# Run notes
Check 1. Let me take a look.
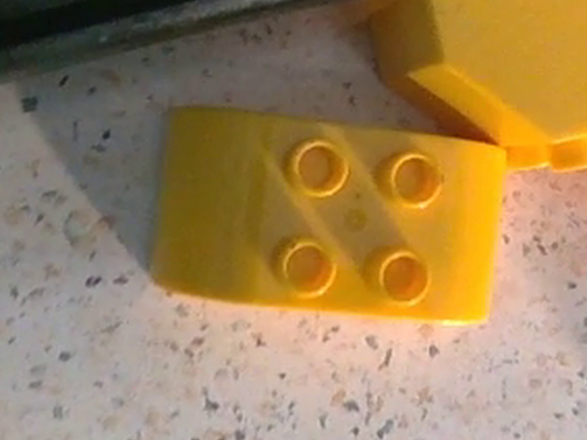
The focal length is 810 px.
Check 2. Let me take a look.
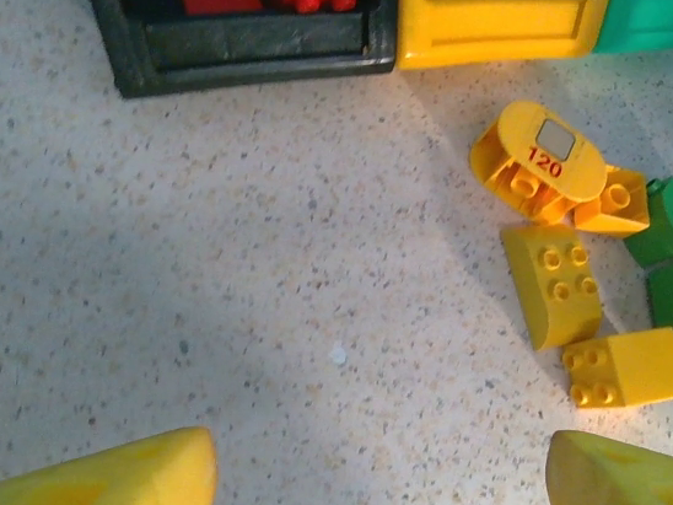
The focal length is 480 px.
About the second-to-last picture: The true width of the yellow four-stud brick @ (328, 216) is 3.1 centimetres.
